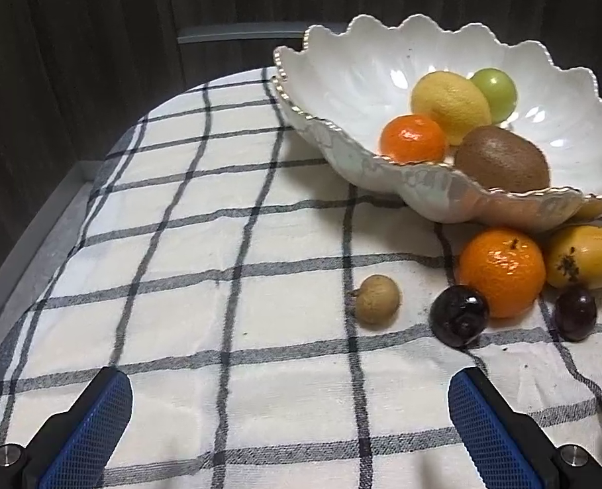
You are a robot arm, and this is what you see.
point (222, 156) further than 200 mm from cam
yes

Please report the distance between the lens and point (32, 295). Report lengths in mm.
~823 mm

Measure the straight-line distance from point (299, 482) to point (367, 22). Report lengths in mm.
~380 mm

What depth does the camera see point (367, 22) at? Report lengths in mm.
~353 mm

